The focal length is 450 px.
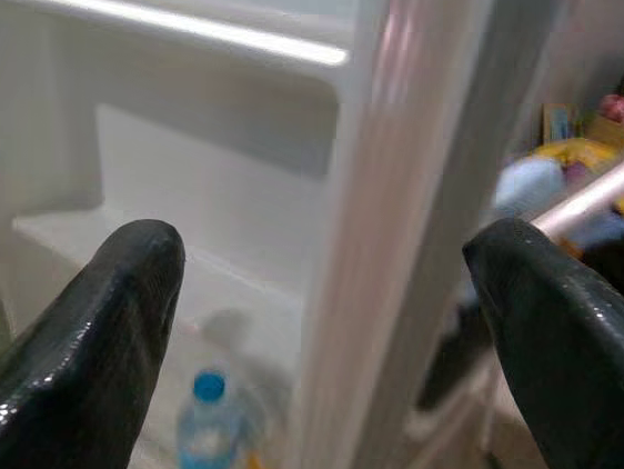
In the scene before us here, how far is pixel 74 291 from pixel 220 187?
1.070 ft

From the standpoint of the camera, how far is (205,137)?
371 mm

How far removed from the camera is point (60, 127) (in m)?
0.41

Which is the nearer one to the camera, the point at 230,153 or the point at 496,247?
the point at 496,247

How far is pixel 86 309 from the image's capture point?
6.4 centimetres

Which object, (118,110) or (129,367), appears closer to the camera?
(129,367)

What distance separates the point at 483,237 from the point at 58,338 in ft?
0.27

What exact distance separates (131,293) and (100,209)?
16.93 inches

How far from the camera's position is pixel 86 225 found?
0.43 meters

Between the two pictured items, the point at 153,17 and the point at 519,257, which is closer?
the point at 519,257

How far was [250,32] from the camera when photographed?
0.26m

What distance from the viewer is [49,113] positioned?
0.40 m

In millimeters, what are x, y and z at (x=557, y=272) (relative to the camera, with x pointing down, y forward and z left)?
(6, 75, -41)

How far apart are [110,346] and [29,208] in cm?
44.7

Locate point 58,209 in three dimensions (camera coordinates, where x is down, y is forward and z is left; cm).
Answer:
(-2.6, 44.7, 26.1)

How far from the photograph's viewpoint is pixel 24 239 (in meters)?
0.43

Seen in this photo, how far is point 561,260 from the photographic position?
0.08 metres

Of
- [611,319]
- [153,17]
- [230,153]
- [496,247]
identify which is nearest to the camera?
[611,319]

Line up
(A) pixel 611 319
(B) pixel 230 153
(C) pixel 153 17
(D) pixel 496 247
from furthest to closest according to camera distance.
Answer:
(B) pixel 230 153
(C) pixel 153 17
(D) pixel 496 247
(A) pixel 611 319

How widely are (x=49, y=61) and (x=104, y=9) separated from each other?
5.38 inches

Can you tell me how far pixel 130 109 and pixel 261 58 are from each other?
187 mm

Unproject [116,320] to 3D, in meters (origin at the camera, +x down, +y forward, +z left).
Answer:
(0.013, 0.066, 0.029)

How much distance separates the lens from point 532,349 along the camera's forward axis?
8.1cm
